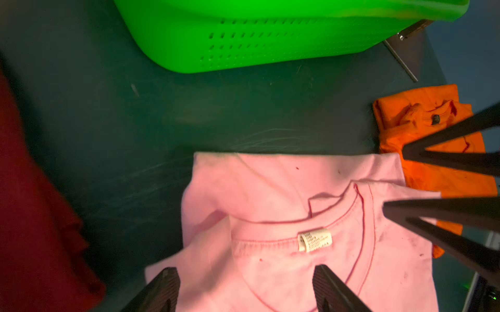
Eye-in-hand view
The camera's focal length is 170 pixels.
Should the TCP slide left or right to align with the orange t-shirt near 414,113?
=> right
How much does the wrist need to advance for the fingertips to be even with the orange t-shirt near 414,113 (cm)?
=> 19.5
